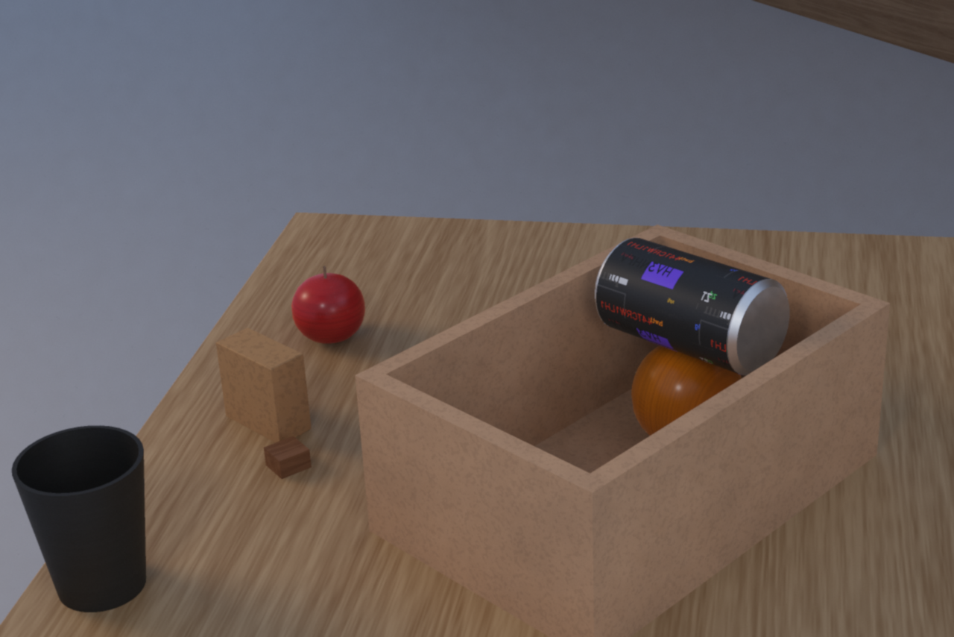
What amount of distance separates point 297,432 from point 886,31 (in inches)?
122.04

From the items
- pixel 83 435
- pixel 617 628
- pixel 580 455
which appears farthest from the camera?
pixel 580 455

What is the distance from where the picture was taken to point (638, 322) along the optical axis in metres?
1.062

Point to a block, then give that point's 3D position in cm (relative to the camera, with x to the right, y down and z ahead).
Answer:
(287, 457), at (-13.4, 9.8, 110.5)

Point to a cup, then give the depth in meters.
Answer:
(90, 521), 0.943 meters

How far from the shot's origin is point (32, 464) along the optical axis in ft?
3.215

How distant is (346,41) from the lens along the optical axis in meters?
4.136

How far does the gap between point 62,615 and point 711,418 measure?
0.422 meters

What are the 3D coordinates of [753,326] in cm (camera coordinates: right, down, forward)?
(17.9, 0.5, 101.6)

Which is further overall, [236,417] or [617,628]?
[236,417]

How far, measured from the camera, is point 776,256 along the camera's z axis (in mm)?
1391

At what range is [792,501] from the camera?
103.4cm

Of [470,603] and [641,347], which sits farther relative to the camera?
[641,347]

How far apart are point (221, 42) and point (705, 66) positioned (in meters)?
1.291

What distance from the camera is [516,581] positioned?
0.946 m

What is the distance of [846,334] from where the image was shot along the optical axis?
101.6 cm

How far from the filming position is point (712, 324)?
3.326ft

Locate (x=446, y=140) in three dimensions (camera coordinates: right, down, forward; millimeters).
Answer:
(-67, -393, 3463)

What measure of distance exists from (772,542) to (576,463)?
0.512ft
